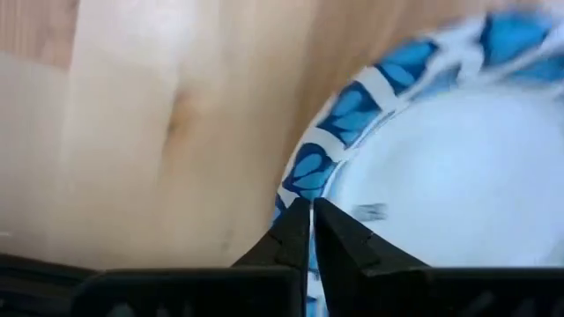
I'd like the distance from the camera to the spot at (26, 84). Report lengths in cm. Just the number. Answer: 11.3
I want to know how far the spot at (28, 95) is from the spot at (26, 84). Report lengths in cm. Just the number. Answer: 0.4
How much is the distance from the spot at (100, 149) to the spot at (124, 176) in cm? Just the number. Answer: 1.6
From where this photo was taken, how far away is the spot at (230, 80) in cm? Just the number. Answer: 12.3
